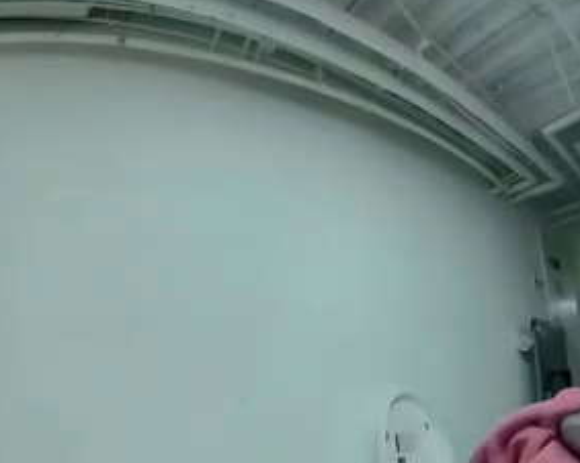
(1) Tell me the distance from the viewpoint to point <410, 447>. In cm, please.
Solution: 112.8 centimetres
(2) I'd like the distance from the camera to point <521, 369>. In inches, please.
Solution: 71.1 inches
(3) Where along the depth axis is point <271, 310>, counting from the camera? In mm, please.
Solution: 1259 millimetres
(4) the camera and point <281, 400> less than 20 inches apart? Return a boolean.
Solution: False
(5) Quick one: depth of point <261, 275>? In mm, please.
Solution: 1304 millimetres
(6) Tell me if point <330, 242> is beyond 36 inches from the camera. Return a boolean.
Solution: True
